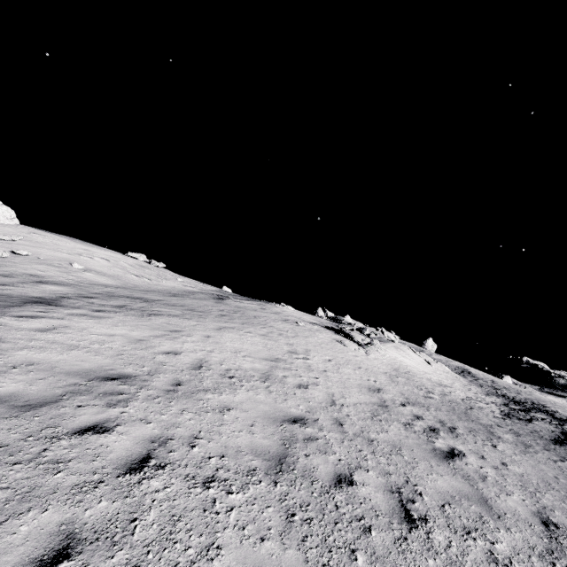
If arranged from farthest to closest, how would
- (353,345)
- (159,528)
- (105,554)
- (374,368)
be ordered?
(353,345)
(374,368)
(159,528)
(105,554)

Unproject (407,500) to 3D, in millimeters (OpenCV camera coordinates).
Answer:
(2101, 3683, 4820)

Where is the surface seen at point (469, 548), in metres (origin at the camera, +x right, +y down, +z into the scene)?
(2.70, 3.84, 4.10)

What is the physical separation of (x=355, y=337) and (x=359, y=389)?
7285 millimetres

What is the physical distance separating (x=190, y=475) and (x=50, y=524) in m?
1.57

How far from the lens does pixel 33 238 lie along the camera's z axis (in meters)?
18.3

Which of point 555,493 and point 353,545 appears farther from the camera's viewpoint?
point 555,493

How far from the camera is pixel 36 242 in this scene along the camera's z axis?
1794cm

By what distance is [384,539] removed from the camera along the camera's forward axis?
384 cm

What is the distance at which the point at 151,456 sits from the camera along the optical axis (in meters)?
4.14

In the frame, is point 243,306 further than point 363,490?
Yes

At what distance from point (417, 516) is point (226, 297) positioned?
19.9 m

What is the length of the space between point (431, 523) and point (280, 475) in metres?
2.44

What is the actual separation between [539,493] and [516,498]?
1128 mm

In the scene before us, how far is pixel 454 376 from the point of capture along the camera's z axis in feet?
72.9

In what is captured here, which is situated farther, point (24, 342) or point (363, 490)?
point (24, 342)

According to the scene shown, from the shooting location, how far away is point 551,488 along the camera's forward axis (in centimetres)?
687

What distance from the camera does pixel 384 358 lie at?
53.4 feet

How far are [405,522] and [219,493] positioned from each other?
2.84m

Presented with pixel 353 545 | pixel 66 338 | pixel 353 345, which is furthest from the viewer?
pixel 353 345

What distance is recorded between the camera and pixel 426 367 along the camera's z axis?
66.6 feet

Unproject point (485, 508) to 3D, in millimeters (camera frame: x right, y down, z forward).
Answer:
(3735, 4160, 5230)

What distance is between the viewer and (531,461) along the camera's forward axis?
27.5ft
